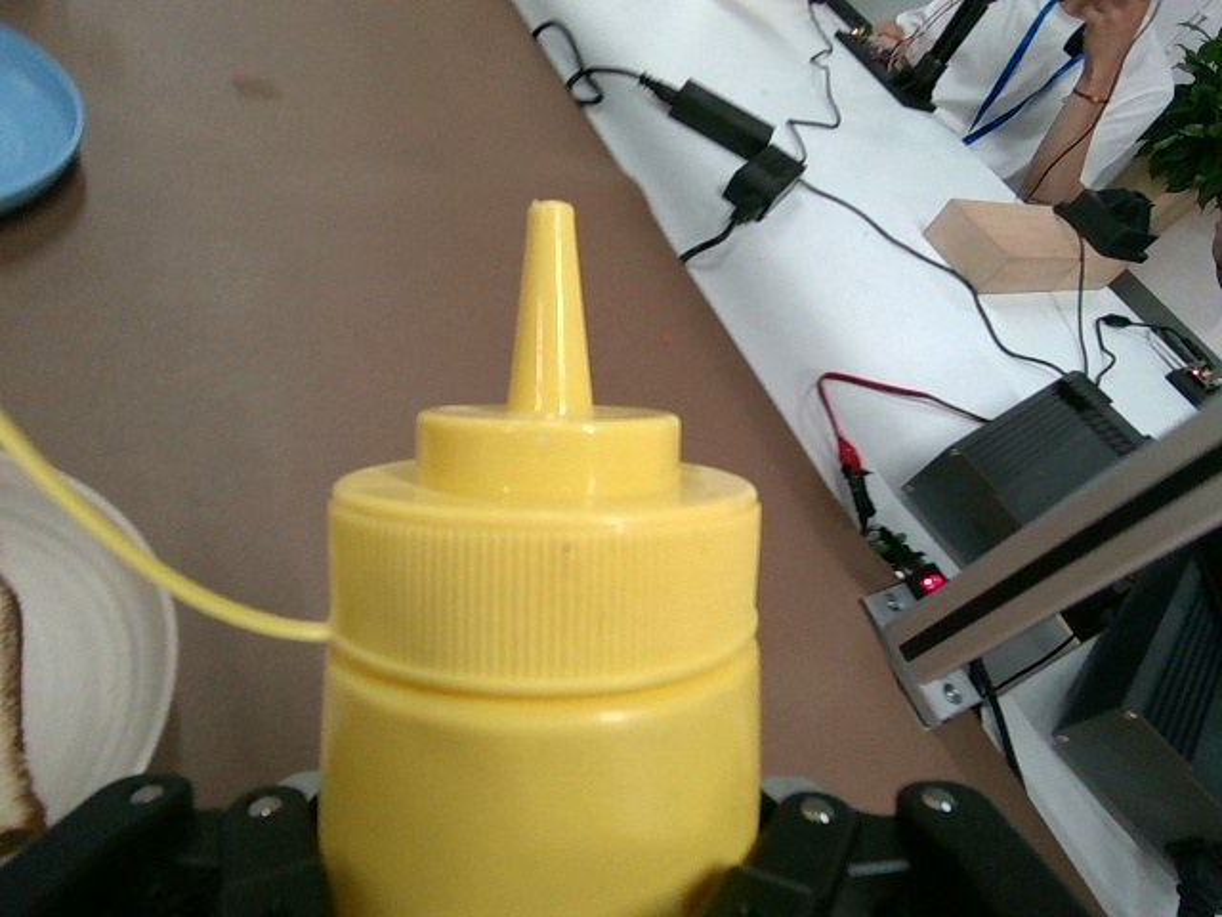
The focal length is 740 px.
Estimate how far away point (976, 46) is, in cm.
133.4
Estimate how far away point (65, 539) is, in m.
0.28
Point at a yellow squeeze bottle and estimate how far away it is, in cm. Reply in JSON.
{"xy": [541, 711], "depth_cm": 8.1}
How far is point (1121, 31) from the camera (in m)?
1.10
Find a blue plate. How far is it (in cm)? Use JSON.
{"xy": [41, 100], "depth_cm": 41.4}
